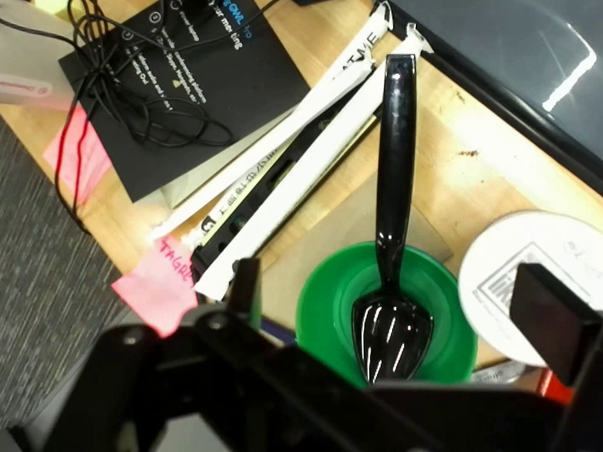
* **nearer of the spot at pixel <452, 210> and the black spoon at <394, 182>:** The black spoon at <394, 182>.
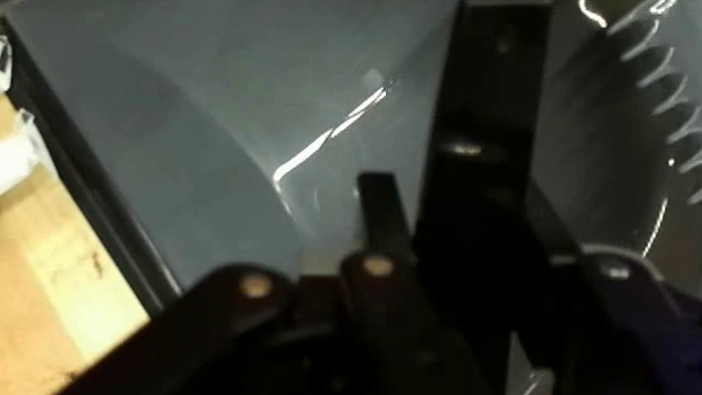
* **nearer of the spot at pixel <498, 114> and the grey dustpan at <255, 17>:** The spot at pixel <498, 114>.
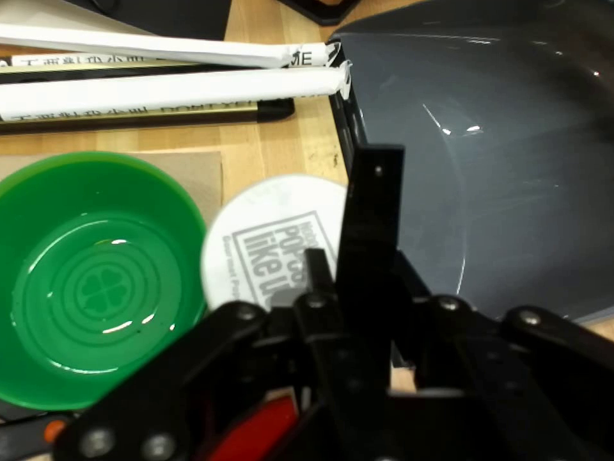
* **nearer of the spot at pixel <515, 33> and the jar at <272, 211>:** The jar at <272, 211>.
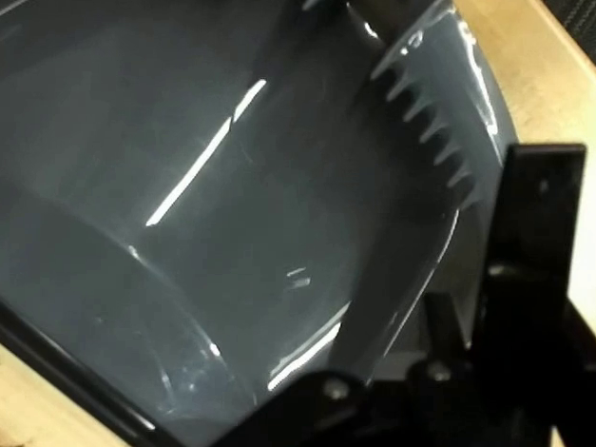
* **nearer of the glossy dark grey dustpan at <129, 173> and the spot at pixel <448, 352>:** The spot at pixel <448, 352>.
